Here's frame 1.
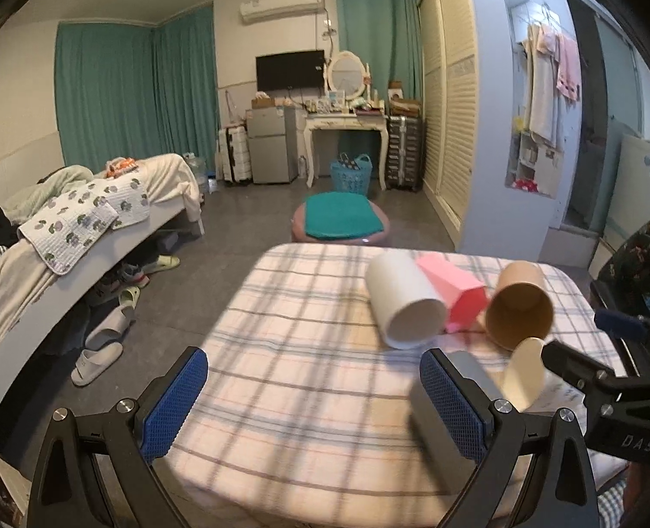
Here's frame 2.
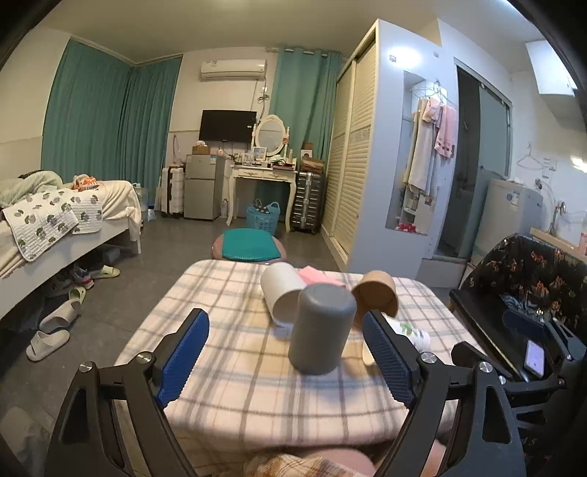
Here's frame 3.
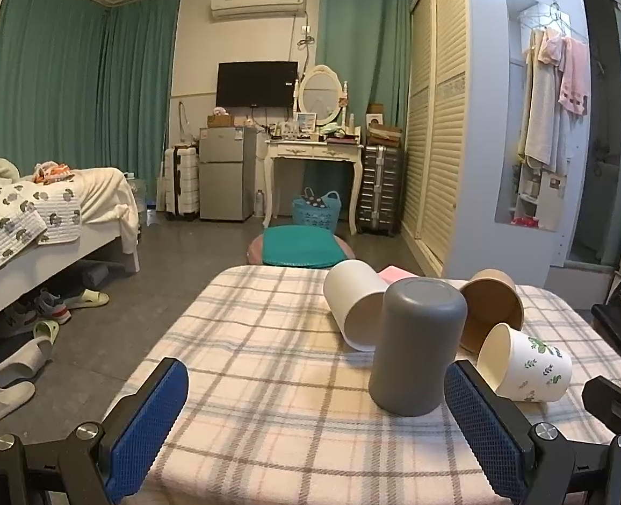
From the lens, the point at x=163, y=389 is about 9 centimetres away.
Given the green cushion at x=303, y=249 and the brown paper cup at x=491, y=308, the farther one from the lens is the green cushion.
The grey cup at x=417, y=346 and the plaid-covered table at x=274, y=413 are 13 centimetres apart.
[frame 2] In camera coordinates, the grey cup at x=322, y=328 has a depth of 23 centimetres.
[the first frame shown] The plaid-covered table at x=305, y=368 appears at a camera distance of 25 centimetres.
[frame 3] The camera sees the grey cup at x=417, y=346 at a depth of 23 centimetres.
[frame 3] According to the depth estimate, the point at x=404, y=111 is 266 centimetres from the camera.
